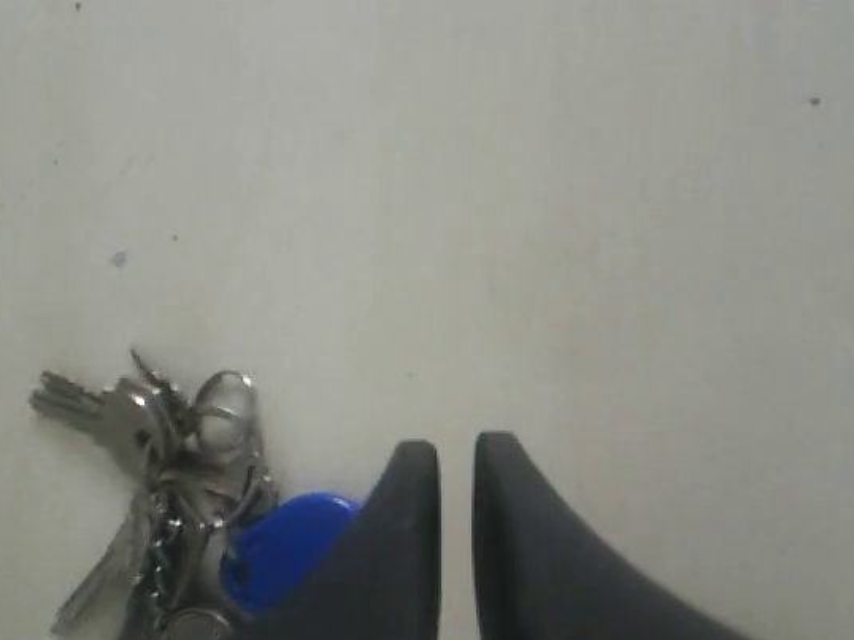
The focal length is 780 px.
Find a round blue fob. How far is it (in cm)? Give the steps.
Location: (280, 547)
Endpoints: (230, 597), (332, 494)
Apparent size = sqrt((332 - 230)^2 + (597 - 494)^2) = 145 px
Actual size ≈ 3.3 cm
Distance = focal length * actual size / apparent size = 780 * 3.3 / 145 = 17.8 cm
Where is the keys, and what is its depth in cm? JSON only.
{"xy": [153, 494], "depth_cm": 18.1}
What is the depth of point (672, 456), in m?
0.144
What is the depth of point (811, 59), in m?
0.143
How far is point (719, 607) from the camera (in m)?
0.139
